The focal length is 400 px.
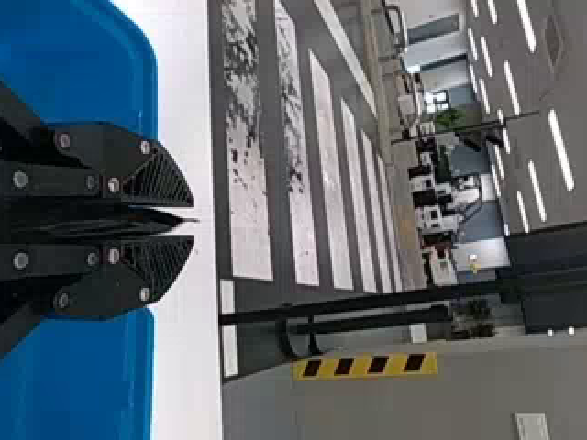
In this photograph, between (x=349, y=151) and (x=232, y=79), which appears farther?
(x=349, y=151)

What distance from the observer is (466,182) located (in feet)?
33.032

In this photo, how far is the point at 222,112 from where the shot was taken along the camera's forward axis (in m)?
2.064

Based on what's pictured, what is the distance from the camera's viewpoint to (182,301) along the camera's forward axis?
40.1 centimetres

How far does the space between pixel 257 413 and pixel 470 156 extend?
922.3 centimetres

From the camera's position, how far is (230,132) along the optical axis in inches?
82.55

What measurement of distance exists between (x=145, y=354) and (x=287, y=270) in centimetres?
222.9

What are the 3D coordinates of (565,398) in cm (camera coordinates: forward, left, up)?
(169.8, -121.9, -80.2)

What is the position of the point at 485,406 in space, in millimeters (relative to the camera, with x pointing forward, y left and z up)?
(1831, -911, -886)

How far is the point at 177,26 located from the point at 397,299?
114.7cm

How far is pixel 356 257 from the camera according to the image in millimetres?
4015

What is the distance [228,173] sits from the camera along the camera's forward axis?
2015mm

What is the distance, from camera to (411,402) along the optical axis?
1.972m

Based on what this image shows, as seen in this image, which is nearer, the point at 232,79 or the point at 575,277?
the point at 575,277

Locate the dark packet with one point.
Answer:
[87,220]

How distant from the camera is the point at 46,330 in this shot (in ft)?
0.799

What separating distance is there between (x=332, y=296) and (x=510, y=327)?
11.384 meters

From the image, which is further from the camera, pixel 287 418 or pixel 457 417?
pixel 287 418
